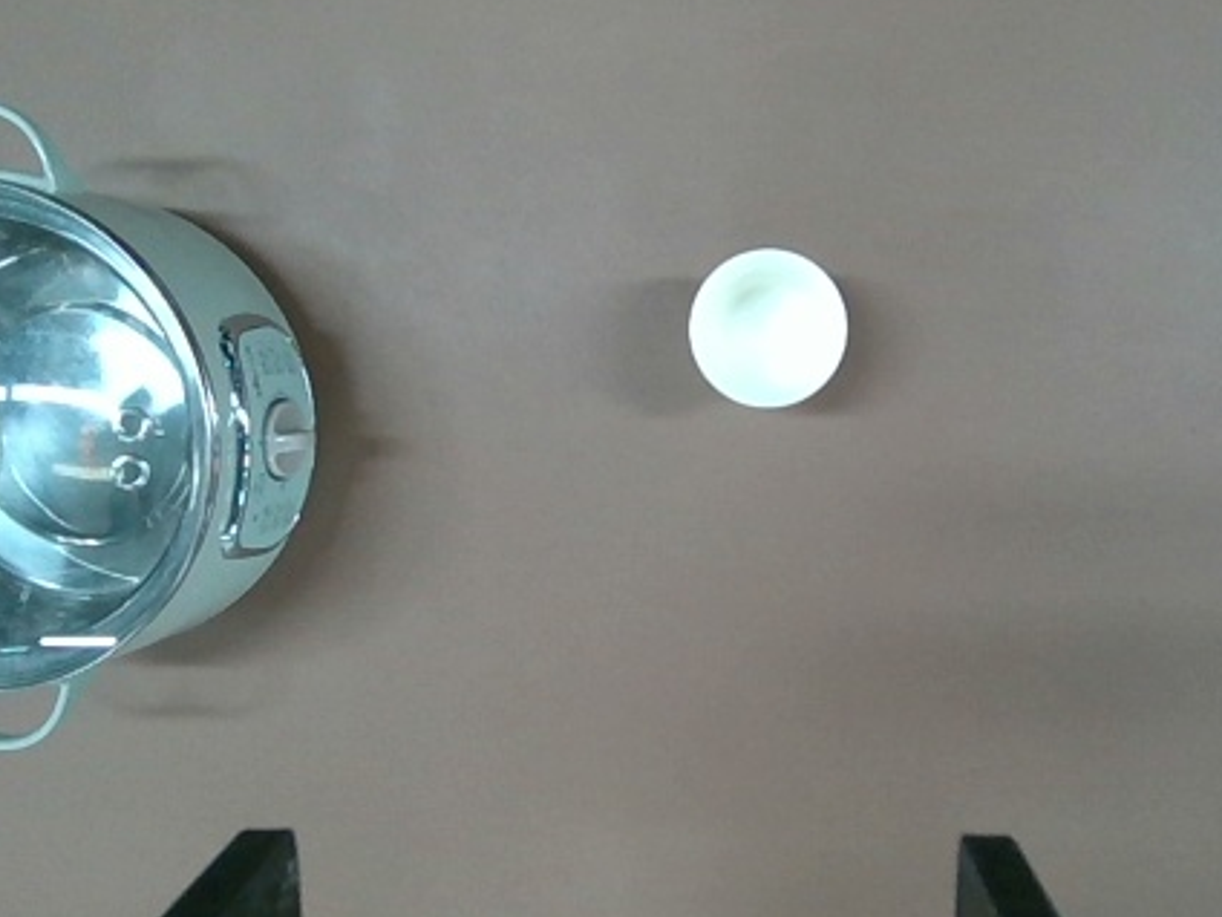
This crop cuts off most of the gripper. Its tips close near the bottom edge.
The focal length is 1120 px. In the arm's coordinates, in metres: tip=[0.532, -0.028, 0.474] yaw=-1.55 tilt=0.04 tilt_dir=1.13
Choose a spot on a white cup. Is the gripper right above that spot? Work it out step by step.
White cup: pixel (768, 318)
Spot straight below the gripper: (714, 524)
Error right in the image ≈ 0.031 m
Error up in the image ≈ 0.110 m
Image right, in the arm's axes = (cos(yaw), sin(yaw)) = (cos(-1.55), sin(-1.55)) = (0.021, -1.000)
Image up, in the arm's axes = (-sin(yaw), cos(yaw)) = (1.000, 0.021)
Move = error right × image right + error up × image up = 0.031 × (0.021, -1.000) + 0.110 × (1.000, 0.021) = (0.111, -0.029) m
Goal = tip + move = (0.532, -0.028) + (0.111, -0.029) = (0.643, -0.057) m
Distance to move = √(0.111² + (-0.029)²) = 0.115 m
Lined up (within 0.02 m)? 0.115 ≥ 0.02, so no
